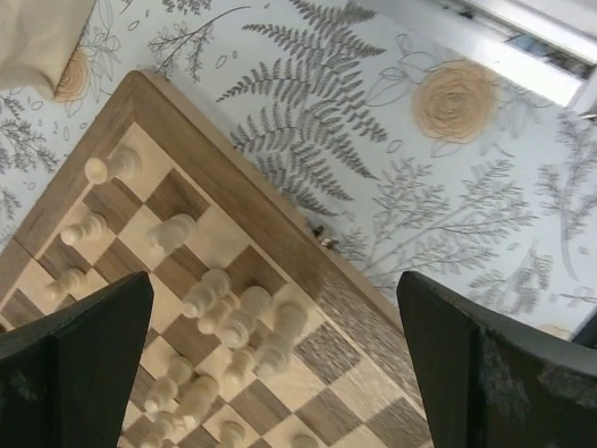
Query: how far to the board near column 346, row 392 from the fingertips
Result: 142 millimeters
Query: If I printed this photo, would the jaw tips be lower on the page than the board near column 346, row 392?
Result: no
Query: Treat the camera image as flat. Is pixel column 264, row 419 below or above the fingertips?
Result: below
